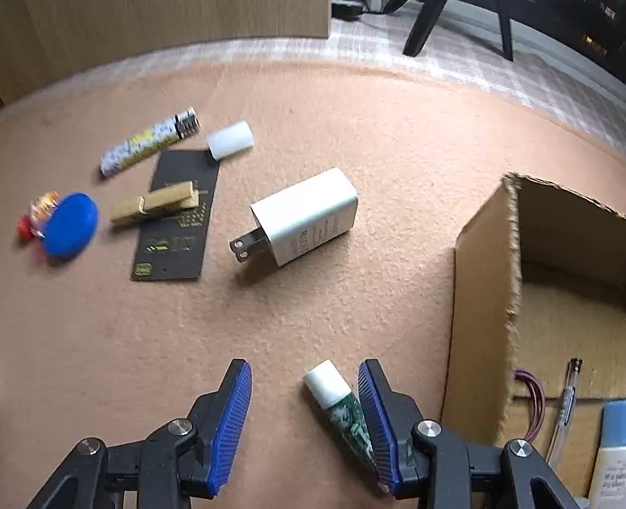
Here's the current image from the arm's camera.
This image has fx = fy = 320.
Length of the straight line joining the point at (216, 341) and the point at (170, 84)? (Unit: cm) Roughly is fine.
Around 24 centimetres.
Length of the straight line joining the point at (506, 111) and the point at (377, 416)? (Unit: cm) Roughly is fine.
Around 27 centimetres.
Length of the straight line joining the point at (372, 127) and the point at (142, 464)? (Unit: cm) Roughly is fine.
Around 22 centimetres.
